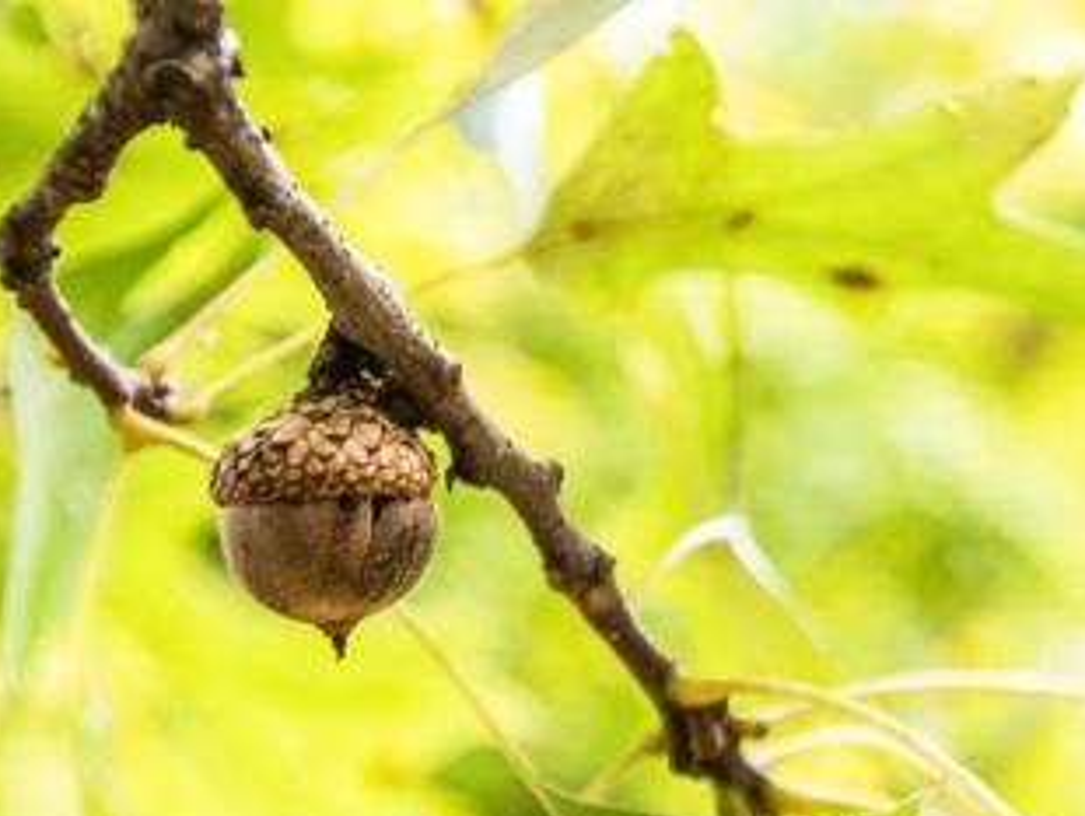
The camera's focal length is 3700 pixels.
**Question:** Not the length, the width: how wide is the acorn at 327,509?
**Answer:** roughly 0.015 meters

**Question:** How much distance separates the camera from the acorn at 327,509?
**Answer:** roughly 0.261 meters

